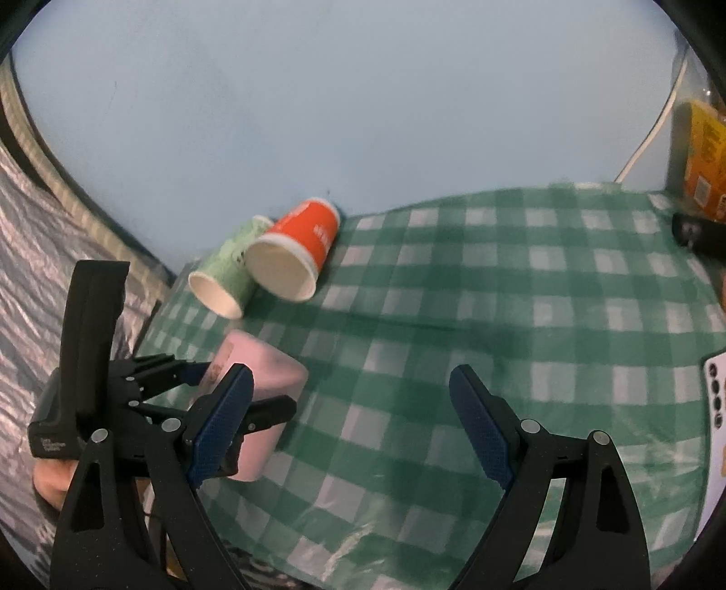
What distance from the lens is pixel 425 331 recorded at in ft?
0.736

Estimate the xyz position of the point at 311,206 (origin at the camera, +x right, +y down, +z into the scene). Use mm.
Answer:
(-47, -103, 315)

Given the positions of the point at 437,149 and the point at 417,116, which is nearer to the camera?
the point at 417,116

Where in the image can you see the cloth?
[499, 318]

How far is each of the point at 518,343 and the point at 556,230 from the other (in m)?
0.133

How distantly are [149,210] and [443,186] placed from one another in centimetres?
54.8

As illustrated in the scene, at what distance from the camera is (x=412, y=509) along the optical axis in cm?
14.3

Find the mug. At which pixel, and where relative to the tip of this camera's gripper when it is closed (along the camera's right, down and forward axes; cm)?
(268, 377), offset (-5.6, 1.7, 4.4)

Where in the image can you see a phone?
(717, 409)

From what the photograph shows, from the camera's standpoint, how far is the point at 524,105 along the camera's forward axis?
0.614 feet

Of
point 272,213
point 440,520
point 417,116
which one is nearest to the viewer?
point 440,520

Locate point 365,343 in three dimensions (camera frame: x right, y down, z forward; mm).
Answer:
(11, 42, 243)

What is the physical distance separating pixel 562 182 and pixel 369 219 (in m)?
0.251

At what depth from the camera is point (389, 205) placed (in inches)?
13.51

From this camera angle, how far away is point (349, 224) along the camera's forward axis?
0.362m

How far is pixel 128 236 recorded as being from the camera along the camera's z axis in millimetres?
551

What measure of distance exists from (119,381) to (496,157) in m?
0.393

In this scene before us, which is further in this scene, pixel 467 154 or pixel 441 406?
pixel 467 154

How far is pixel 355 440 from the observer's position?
19.2 centimetres

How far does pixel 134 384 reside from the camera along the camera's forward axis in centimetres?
14.0
